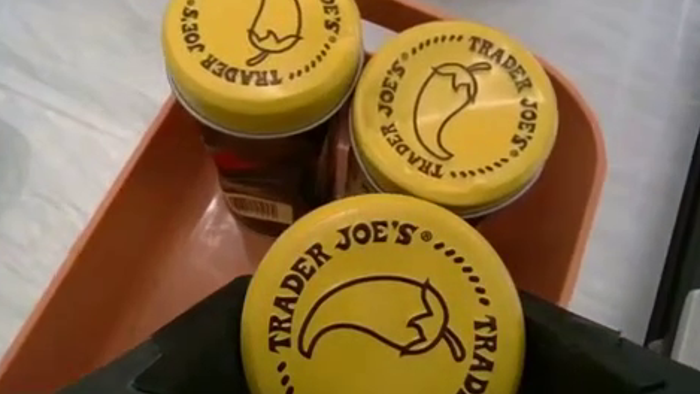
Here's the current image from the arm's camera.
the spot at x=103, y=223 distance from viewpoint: 154mm.
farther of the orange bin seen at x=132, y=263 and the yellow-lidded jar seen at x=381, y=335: The orange bin.
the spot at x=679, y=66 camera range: 262mm.
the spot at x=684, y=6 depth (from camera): 276mm.
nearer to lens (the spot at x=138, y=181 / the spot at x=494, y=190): The spot at x=494, y=190.
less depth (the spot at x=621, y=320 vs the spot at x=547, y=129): The spot at x=547, y=129.
